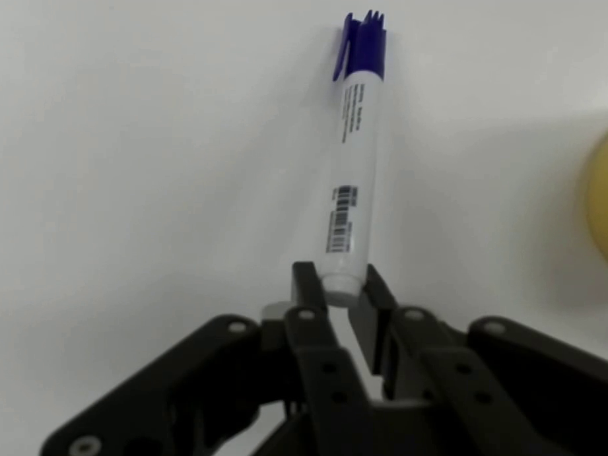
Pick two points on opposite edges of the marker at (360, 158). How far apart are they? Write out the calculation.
True size ≈ 1.6 cm
Edges: (331, 156), (376, 160)
Apparent size = √((376 - 331)² + (160 - 156)²) = 45 px
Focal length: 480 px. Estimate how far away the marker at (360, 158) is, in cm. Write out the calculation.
Distance = focal length × true size / apparent size = 480 × 1.6 / 45 = 17.1 cm
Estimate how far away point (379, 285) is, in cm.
15.0
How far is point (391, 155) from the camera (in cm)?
22.6
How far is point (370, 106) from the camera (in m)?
0.181
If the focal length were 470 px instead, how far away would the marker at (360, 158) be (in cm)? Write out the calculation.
Distance = focal length × true size / apparent size = 470 × 1.6 / 45 = 16.7 cm
